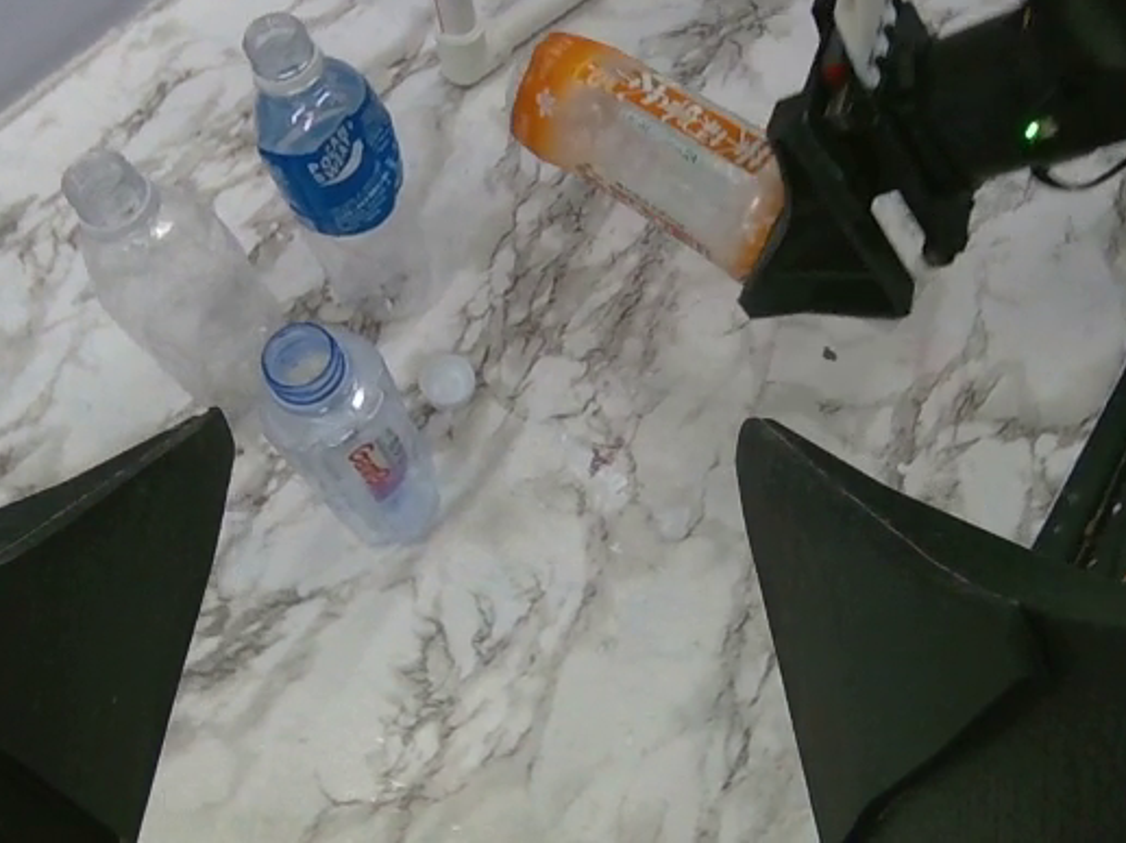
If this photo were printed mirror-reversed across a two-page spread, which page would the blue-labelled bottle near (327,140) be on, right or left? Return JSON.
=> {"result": "right"}
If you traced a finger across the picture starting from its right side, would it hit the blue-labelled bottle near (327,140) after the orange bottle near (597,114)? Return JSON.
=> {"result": "yes"}
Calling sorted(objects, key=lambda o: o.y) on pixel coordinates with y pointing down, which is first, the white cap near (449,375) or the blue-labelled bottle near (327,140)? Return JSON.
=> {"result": "the blue-labelled bottle"}
